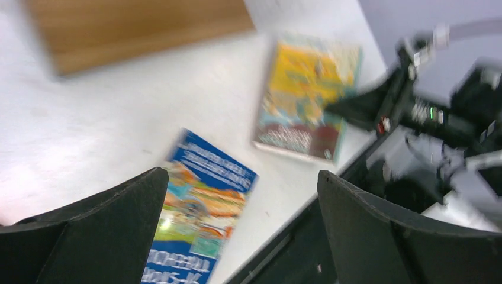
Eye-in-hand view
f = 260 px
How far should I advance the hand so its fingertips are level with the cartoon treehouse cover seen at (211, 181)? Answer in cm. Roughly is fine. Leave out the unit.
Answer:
10
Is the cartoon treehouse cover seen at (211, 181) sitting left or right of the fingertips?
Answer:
left
